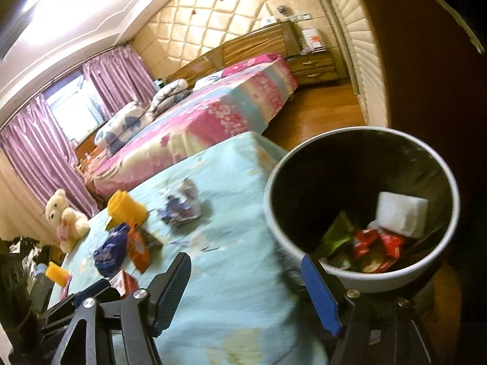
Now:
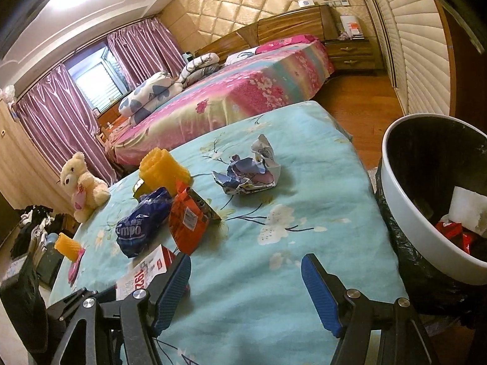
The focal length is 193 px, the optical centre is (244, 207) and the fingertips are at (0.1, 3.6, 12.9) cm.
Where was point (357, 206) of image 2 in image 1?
[252, 229]
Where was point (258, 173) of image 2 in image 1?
[185, 209]
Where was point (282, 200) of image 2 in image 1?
[201, 228]
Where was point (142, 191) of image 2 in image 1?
[112, 225]
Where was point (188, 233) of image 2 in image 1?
[140, 256]
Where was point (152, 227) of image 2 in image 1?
[119, 253]
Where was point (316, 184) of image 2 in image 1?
[227, 213]
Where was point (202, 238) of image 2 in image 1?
[151, 259]
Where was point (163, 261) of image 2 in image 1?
[123, 281]
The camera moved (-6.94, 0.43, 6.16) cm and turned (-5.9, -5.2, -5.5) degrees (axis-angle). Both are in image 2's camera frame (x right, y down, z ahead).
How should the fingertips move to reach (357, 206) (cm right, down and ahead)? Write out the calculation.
Same point in image 1: (252, 229)
Lens distortion: too large to triangulate
Estimated depth ≈ 14.1 cm
Right of the camera ≈ 9.5 cm
Down from the camera ≈ -0.1 cm
Offset = (right, down, depth) - fingertips = (9.5, -0.1, 14.1) - (0.1, 3.6, 12.9) = (9.4, -3.7, 1.2) cm
Is that point where the fingertips would close? no
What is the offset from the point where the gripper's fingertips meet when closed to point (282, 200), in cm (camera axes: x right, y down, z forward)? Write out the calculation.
Same point in image 1: (201, 228)
Lens distortion: small
Without the rotation = (201, 228) rotated by (5.9, 5.2, 5.5) degrees = (218, 205)
Shift in x = 218 - 282 = -64 px
Pixels from centre = 218 - 244 = -26 px
Depth = (focal length × move right - pixels from centre × move ahead) / shift = (193 × (-6.94) - (-26) × 6.16) / (-64) = (-1339.42 - (-160.16)) / (-64) = -1179.26 / (-64) = 18.4 cm
Right of the camera = (x - centre x) × depth / focal length = (282 - 244) × 18.4 / 193 = 3.6 cm
Down from the camera = (y - centre y) × depth / focal length = (200 - 207) × 18.4 / 193 = -0.7 cm
Offset = (right, down, depth) - fingertips = (3.6, -0.7, 18.4) - (0.1, 3.6, 12.9) = (3.5, -4.3, 5.5) cm
Is that point where the fingertips would close? no
